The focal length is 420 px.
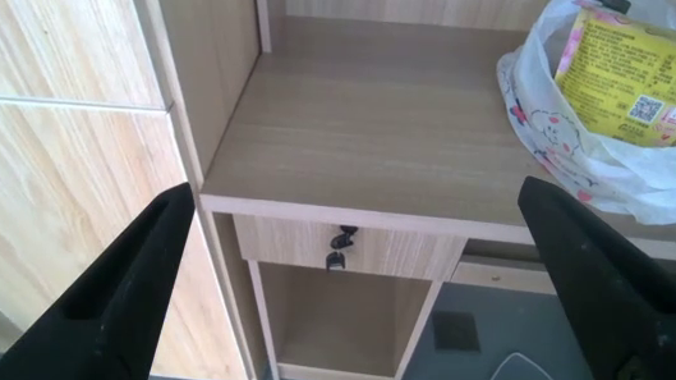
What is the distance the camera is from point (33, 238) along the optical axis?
0.540 metres

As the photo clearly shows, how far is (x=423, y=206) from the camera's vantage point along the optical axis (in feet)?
1.493

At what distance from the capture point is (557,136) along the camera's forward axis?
46.8cm

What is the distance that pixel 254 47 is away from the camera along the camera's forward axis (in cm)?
62.4

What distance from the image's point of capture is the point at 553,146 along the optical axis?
483 millimetres

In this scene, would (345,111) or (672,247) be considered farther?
(345,111)

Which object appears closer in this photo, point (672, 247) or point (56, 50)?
point (56, 50)

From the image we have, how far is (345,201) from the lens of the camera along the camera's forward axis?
45.5cm

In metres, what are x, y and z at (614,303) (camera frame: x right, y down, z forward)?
(0.058, 0.024, 0.090)

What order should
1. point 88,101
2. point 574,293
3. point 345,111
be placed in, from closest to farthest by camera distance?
point 574,293, point 88,101, point 345,111

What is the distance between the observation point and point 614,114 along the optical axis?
460 millimetres

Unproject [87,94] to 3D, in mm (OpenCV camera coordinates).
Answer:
(-226, -87, 374)

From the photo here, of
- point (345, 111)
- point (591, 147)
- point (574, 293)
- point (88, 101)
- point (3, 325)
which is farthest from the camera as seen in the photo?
point (3, 325)

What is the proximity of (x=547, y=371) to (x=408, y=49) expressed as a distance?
832mm

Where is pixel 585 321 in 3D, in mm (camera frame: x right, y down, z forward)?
(58, 31, 100)

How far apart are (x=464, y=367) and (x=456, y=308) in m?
0.148

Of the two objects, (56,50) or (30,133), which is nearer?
(56,50)

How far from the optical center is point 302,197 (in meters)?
0.455

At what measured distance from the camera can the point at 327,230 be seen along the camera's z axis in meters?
0.493

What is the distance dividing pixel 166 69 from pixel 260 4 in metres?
0.282

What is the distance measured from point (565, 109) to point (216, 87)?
1.263ft

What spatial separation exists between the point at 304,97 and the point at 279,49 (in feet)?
0.437

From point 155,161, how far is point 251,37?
0.857ft
